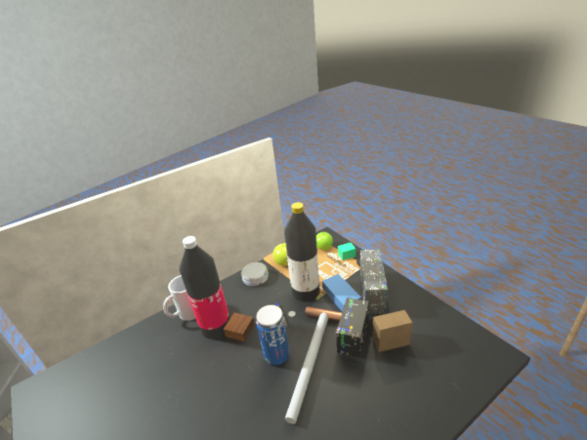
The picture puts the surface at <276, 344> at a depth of 88.5 cm.
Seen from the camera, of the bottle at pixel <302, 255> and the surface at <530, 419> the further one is the surface at <530, 419>.
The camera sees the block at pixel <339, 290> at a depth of 108.1 cm.
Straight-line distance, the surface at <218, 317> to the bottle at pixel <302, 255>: 28.1 cm.
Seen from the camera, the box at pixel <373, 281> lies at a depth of 101.3 cm.
